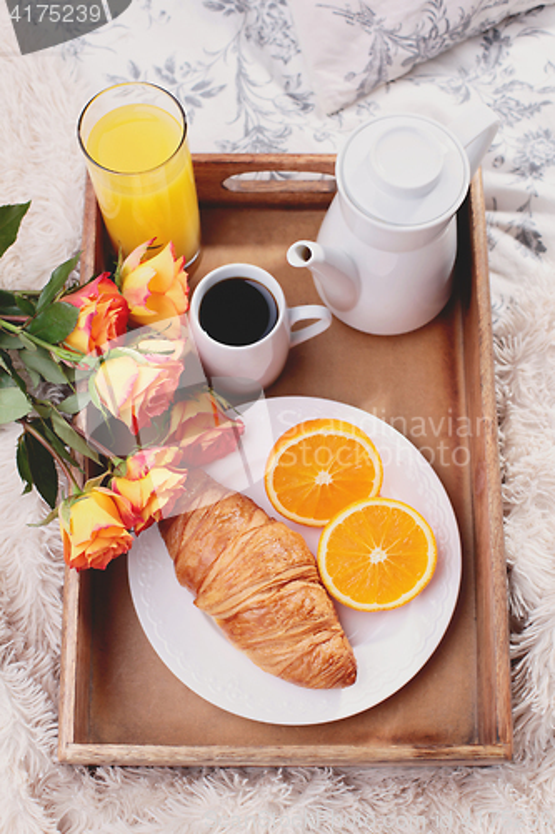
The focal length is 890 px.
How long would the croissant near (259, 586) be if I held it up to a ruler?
Somewhere around 0.168 m.
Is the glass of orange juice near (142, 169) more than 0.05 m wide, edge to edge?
Yes.
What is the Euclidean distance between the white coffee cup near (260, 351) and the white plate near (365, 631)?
0.205 m
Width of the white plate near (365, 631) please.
Something like 0.220 m.
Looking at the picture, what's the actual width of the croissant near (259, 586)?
0.078 m or so.
